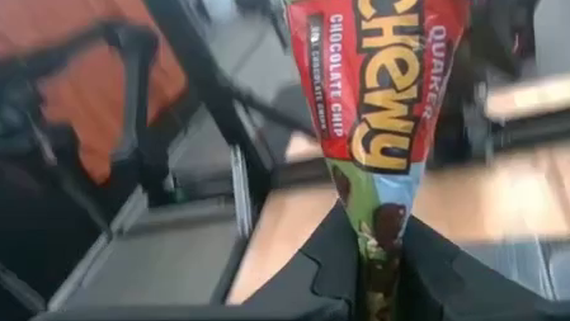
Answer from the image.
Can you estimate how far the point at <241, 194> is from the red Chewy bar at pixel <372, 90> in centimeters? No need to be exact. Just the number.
68
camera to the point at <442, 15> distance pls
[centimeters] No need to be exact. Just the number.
7
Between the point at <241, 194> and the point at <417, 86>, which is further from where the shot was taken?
point at <241, 194>
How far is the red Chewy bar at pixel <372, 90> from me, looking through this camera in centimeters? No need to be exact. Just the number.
7
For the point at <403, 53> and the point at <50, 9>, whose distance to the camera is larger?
point at <50, 9>
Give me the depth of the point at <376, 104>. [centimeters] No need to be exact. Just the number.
7
